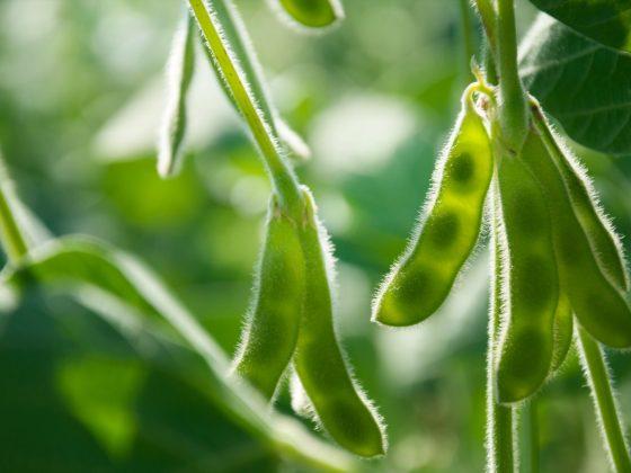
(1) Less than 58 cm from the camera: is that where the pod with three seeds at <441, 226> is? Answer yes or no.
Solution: yes
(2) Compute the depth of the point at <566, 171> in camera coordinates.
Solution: Approximately 34.1 cm.
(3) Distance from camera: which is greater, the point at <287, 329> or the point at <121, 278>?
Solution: The point at <121, 278> sits farther back.
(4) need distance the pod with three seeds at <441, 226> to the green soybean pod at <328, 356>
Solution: 3.4 cm
